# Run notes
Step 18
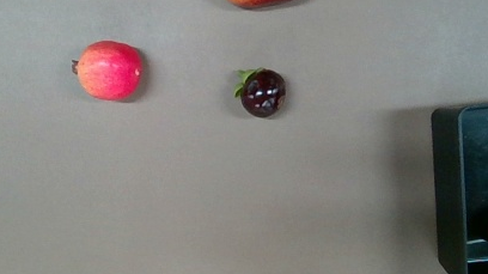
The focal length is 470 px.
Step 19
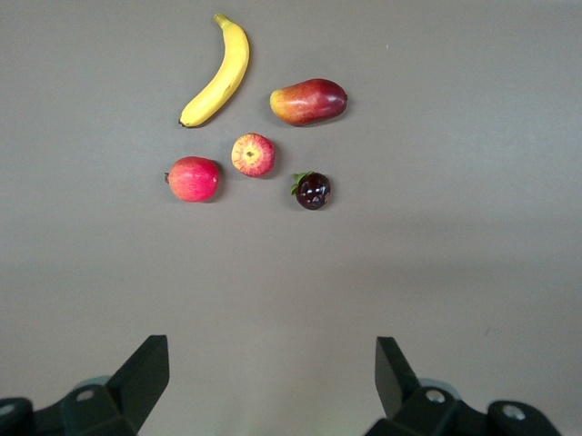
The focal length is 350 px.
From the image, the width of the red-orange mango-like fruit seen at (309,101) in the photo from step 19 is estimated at 63 millimetres.
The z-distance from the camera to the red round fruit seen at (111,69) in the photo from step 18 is 566 millimetres.
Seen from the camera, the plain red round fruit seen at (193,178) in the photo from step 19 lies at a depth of 556 millimetres.
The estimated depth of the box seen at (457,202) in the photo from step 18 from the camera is 553 millimetres.
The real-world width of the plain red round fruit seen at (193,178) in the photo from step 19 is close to 83 millimetres.
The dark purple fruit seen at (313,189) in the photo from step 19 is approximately 56 millimetres in width.
